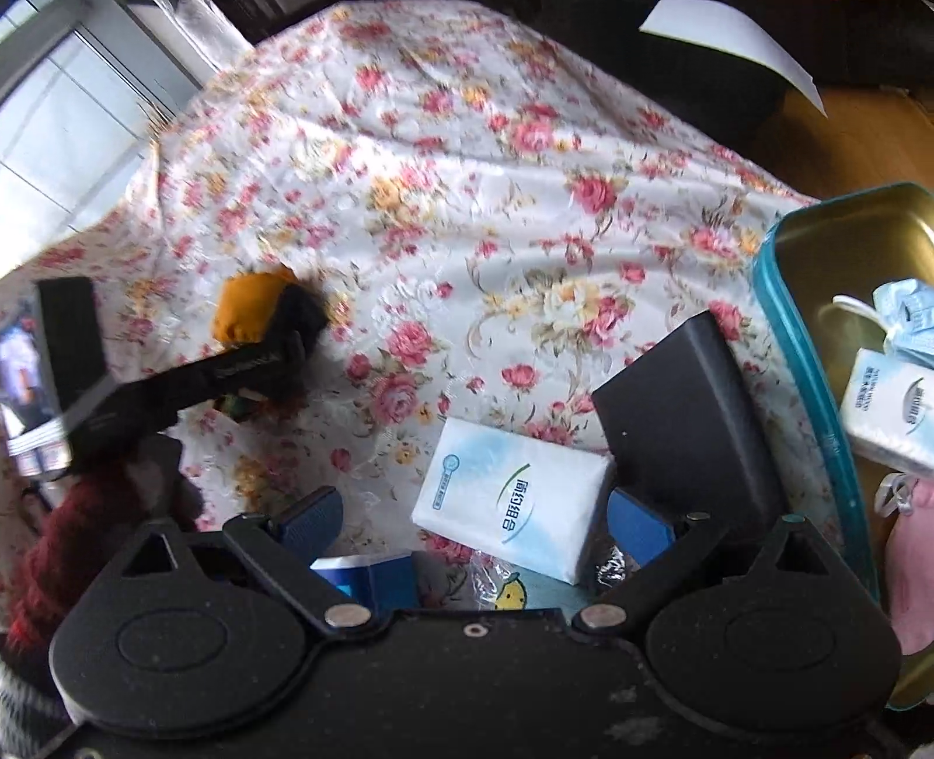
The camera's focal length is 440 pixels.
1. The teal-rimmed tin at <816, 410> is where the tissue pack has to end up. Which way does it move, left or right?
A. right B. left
A. right
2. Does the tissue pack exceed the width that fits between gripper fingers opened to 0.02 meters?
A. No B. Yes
B. Yes
